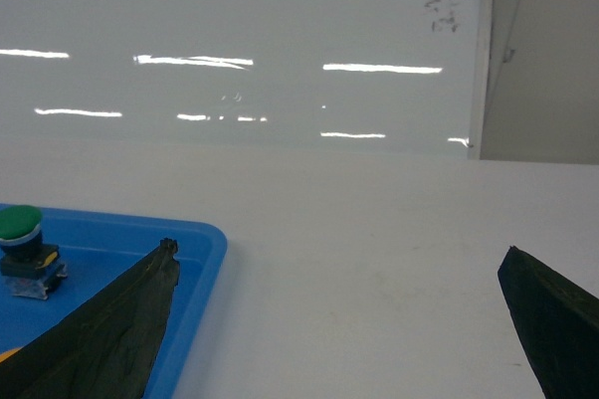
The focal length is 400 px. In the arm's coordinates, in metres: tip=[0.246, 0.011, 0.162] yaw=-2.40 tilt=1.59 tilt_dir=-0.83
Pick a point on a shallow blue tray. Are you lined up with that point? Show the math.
Shallow blue tray: pixel (99, 244)
Going straight down, the gripper lands: below the picture
Offset right in the picture ≈ -0.204 m
Offset up in the picture ≈ 0.222 m
Picture right, in the arm's axes = (cos(yaw), sin(yaw)) = (cos(-2.40), sin(-2.40)) = (-0.737, -0.675)
Picture up, in the arm's axes = (-sin(yaw), cos(yaw)) = (0.675, -0.737)
Move = offset right × picture right + offset up × picture up = -0.204 × (-0.737, -0.675) + 0.222 × (0.675, -0.737) = (0.300, -0.026) m
New position = tip + move = (0.246, 0.011) + (0.300, -0.026) = (0.546, -0.015) m
Length of the move = √(0.300² + (-0.026)²) = 0.301 m
Lined up (within 0.02 m)? 0.301 ≥ 0.02, so no
